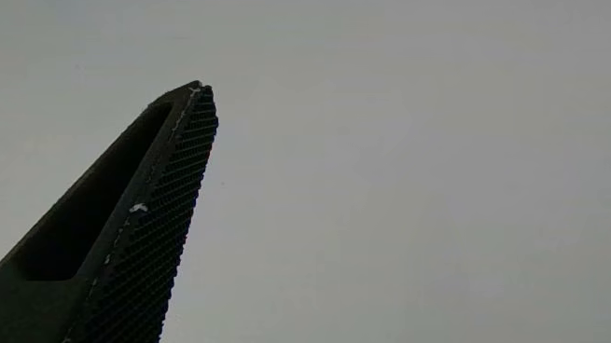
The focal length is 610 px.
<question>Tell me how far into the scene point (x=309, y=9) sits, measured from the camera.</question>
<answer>approx. 43.7 centimeters</answer>
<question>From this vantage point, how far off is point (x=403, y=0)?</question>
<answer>approx. 42.6 centimeters</answer>
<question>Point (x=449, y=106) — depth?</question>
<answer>approx. 34.4 centimeters</answer>
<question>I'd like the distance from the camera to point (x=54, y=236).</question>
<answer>approx. 8.9 centimeters</answer>
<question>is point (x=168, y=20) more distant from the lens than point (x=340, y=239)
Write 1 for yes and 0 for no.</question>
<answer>1</answer>
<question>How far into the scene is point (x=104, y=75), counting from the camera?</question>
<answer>approx. 41.3 centimeters</answer>
